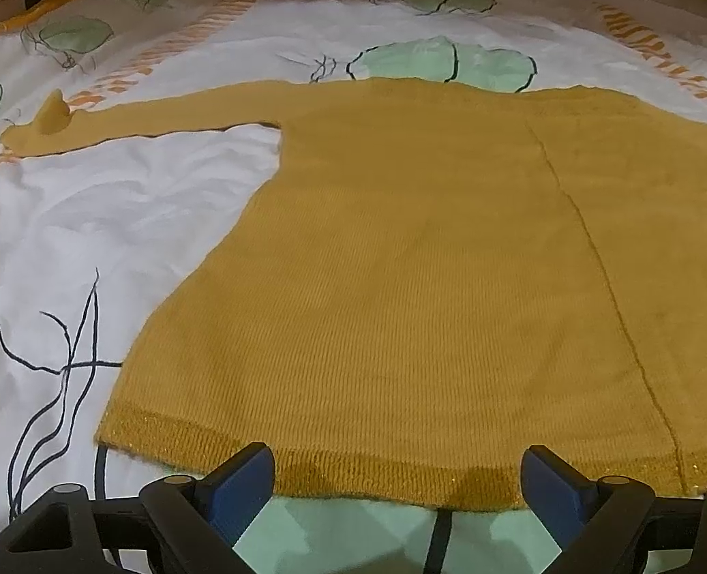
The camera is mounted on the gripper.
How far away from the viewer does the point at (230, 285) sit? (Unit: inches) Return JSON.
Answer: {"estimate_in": 9.7}
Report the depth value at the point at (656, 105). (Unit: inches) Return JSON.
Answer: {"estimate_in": 21.2}
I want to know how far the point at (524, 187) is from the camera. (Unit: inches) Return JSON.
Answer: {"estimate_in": 13.2}
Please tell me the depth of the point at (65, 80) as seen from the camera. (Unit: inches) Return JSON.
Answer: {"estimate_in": 25.7}
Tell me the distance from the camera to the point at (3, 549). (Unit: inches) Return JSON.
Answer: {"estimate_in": 2.5}
